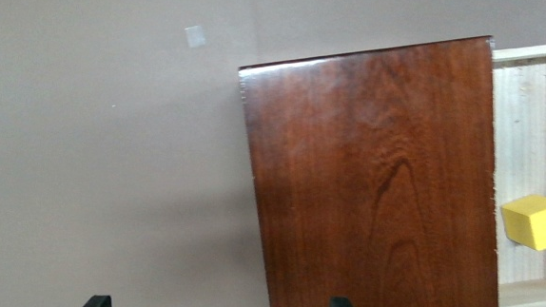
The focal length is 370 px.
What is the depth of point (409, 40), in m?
0.567
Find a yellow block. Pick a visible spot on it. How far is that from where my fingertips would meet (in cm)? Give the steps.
Where the fingertips would meet: pixel (221, 305), depth ≈ 16.4 cm
Yellow block: pixel (523, 214), depth ≈ 46.1 cm
Ahead = object depth - fingertip depth = 46.1 - 16.4 = 29.7 cm
Right of the fingertips ≈ 36.2 cm
Down from the fingertips ≈ -0.2 cm
Distance = √(ahead² + right² + down²) = √(29.7² + 36.2² + (-0.2)²) = 46.8 cm
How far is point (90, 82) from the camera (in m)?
0.569
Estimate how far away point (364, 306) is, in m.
0.406
